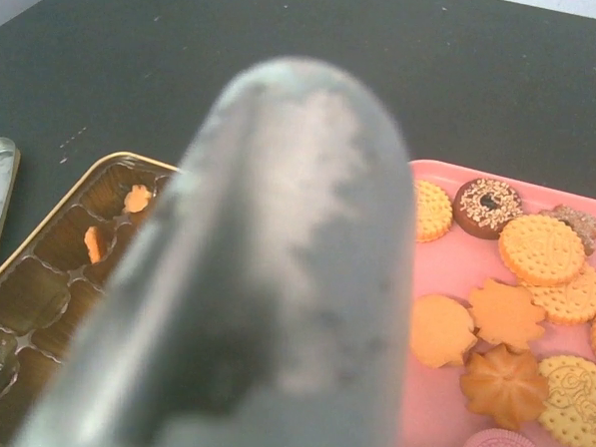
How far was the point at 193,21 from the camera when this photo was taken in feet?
1.624

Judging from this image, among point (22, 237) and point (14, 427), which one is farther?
point (22, 237)

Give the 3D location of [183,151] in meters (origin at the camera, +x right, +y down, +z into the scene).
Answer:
(-0.099, -0.062, 0.370)

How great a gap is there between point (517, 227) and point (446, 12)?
0.971ft

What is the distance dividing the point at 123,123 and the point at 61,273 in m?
0.190

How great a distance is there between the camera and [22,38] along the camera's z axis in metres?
0.512

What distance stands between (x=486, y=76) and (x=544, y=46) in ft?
0.246

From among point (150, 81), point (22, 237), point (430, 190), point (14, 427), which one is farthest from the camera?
point (150, 81)

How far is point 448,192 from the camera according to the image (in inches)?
12.37

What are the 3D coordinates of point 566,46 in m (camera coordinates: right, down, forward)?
(0.254, -0.167, 0.407)

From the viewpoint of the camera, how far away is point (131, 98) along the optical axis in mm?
421

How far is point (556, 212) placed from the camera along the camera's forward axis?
0.952 feet

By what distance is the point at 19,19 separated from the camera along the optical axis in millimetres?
542

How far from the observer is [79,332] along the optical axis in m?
0.245

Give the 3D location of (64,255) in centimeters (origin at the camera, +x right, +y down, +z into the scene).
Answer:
(-15.0, 2.1, 27.4)

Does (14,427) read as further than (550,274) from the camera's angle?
No

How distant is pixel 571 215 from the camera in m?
0.286

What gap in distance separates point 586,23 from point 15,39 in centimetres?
63.5

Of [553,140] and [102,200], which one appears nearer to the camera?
[102,200]

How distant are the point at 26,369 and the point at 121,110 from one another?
0.872 ft

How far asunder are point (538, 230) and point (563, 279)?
33mm

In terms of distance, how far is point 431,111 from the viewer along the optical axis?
37.1 centimetres

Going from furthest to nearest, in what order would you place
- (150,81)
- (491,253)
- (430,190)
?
(150,81)
(430,190)
(491,253)
